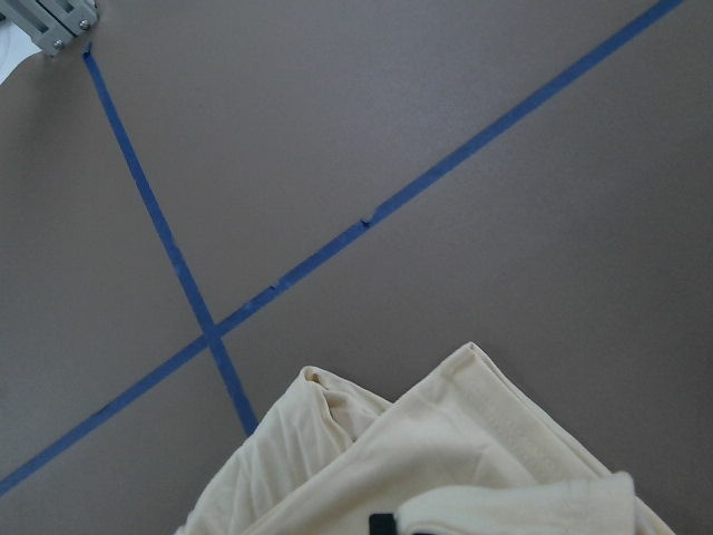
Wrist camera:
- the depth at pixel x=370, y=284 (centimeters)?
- 31.6 cm.
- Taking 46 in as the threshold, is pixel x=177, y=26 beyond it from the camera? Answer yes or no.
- No.
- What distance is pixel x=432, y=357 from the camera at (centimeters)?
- 28.9 cm.
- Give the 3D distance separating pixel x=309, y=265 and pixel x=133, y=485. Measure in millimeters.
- 177 mm.
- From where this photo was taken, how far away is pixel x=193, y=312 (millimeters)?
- 355 mm.
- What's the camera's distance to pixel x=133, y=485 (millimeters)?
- 324 mm.
